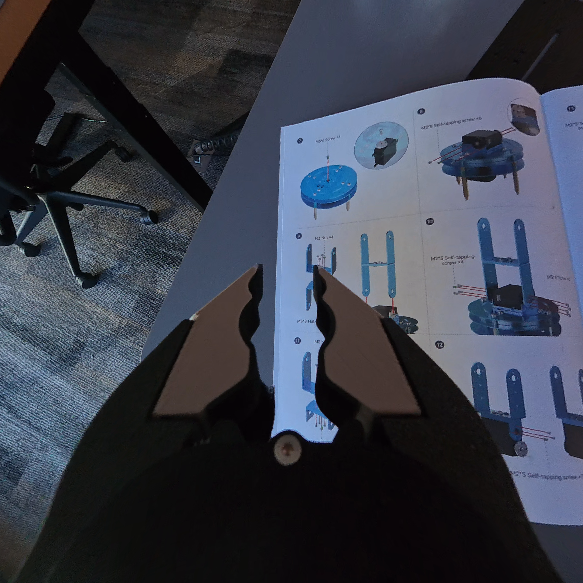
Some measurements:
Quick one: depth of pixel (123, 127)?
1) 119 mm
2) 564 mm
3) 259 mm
2) 564 mm
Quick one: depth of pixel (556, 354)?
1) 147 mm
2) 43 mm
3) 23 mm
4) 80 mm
1) 147 mm
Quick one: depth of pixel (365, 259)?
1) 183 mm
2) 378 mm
1) 183 mm
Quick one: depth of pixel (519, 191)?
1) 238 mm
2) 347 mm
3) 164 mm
3) 164 mm
